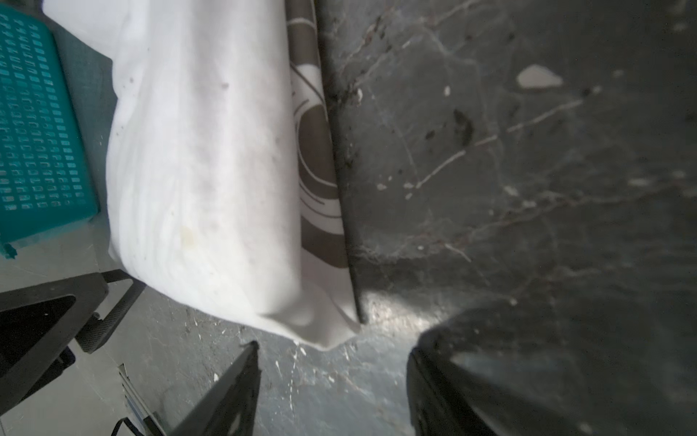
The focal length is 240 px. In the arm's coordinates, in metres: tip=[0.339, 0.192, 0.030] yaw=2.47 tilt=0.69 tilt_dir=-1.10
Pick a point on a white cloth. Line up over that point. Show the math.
White cloth: pixel (204, 193)
Spot straight below the gripper: (362, 335)
Offset right in the picture ≈ -0.039 m
Offset up in the picture ≈ 0.060 m
Picture right, in the arm's axes = (cos(yaw), sin(yaw)) = (cos(2.47), sin(2.47)) = (-0.783, 0.622)
Picture up, in the arm's axes = (-sin(yaw), cos(yaw)) = (-0.622, -0.783)
Move = offset right × picture right + offset up × picture up = -0.039 × (-0.783, 0.622) + 0.060 × (-0.622, -0.783) = (-0.007, -0.071) m
Target = tip + move = (0.339, 0.192) + (-0.007, -0.071) = (0.332, 0.121) m
Length of the move = √((-0.007)² + (-0.071)²) = 0.071 m
Already lined up (within 0.02 m)? 0.071 ≥ 0.02, so no
